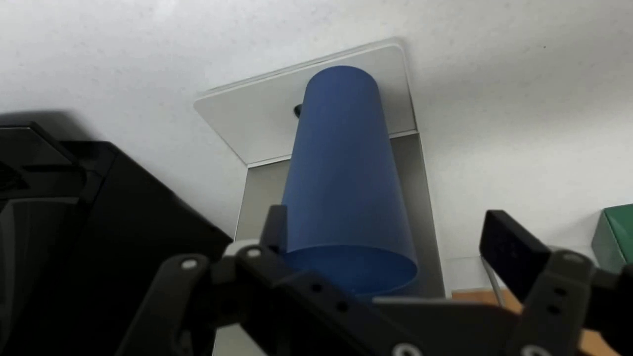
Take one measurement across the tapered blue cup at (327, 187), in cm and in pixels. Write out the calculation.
Physical size: about 7.4 cm
Edge pixels: (282, 197), (397, 172)
Apparent size = sqrt((397 - 282)^2 + (197 - 172)^2) = 118 px
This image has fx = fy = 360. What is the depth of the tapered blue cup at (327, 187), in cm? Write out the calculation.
Distance = focal length * physical size / apparent size = 360 * 7.4 / 118 = 22.6 cm
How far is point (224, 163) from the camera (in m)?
0.415
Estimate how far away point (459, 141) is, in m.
0.369
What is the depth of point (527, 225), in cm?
50.8
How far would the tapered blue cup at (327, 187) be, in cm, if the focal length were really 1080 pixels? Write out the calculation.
Distance = focal length * physical size / apparent size = 1080 * 7.4 / 118 = 67.7 cm
